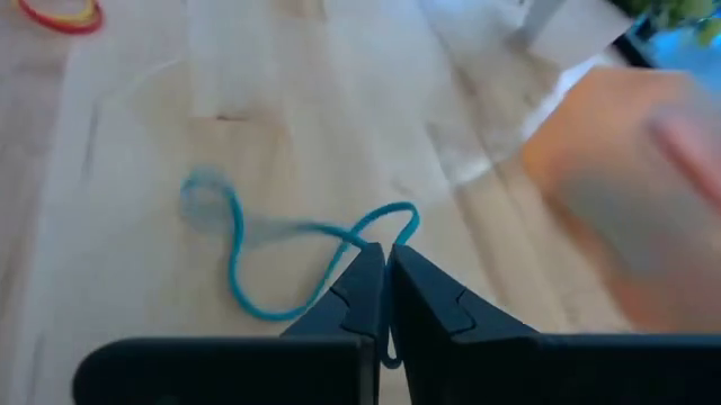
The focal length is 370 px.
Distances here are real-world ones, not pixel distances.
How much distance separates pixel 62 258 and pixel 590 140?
245 millimetres

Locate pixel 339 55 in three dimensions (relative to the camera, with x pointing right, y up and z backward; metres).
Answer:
(-0.012, 0.090, -0.227)

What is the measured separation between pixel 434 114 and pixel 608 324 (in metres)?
0.16

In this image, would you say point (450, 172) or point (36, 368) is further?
point (450, 172)

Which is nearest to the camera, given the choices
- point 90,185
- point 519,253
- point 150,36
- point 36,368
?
point 36,368

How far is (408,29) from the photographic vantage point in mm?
282

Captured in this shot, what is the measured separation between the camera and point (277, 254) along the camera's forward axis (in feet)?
0.47

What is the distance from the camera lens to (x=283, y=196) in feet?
0.51

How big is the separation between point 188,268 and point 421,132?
0.15 meters

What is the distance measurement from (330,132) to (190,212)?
0.08 metres

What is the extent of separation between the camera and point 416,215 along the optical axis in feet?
0.60

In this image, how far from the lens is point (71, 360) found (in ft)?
0.33

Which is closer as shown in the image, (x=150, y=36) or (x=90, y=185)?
(x=90, y=185)

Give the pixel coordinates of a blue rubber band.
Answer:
[259, 253]

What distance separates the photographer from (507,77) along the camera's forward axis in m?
0.31

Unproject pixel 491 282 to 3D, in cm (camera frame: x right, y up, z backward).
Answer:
(6.5, -4.0, -17.9)

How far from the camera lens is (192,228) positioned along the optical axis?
0.437 feet

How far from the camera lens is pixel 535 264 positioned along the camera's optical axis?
0.654 ft
